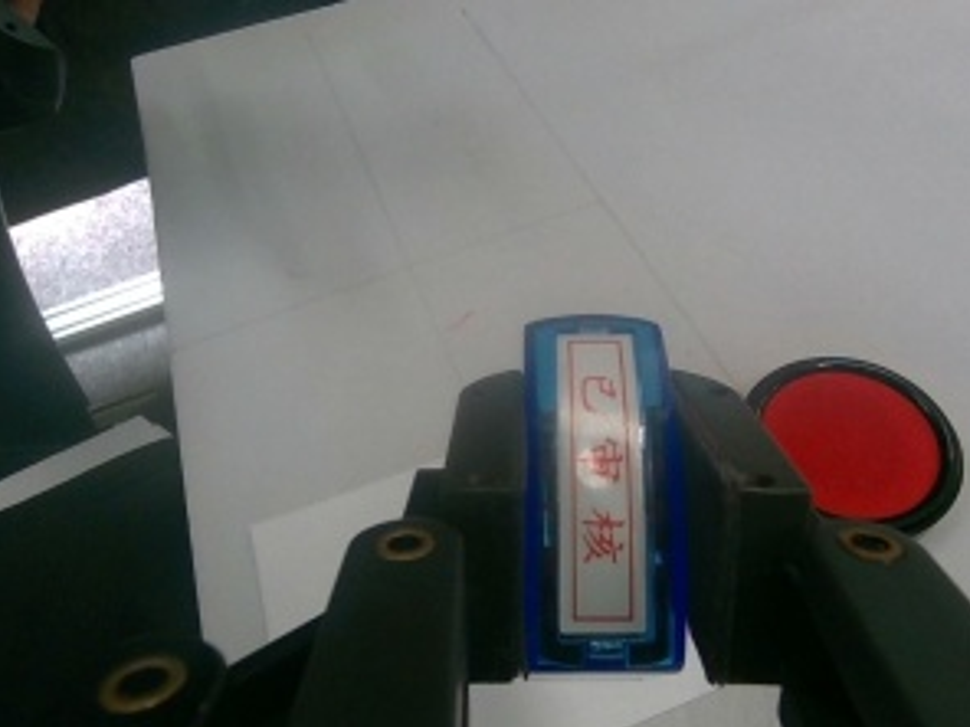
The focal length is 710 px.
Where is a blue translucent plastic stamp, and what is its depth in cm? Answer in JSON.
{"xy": [604, 538], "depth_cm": 8.8}
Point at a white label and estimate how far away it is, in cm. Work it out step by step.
Position in the image: (601, 417)
Opposite edges: (601, 335), (601, 633)
Size in pixels = 633 - 335 = 298 px
Real size ≈ 4.0 cm
Depth = focal length * real size / size in pixels = 710 * 4.0 / 298 = 9.5 cm
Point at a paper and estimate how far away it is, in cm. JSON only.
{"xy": [139, 433], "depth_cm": 33.4}
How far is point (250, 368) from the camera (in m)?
0.289
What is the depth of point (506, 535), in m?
0.078
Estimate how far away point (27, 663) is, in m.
0.235
